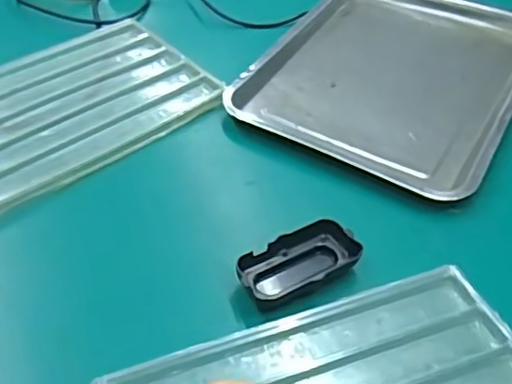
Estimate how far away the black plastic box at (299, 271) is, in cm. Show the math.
Endpoints: (245, 289), (352, 235)
Physical size ≈ 10.6 cm
Apparent size = √((352 − 245)² + (289 − 235)²) = 120 px
Focal length ≈ 590 px
Depth = focal length × physical size ÷ apparent size = 590 × 10.6 ÷ 120 = 52.1 cm
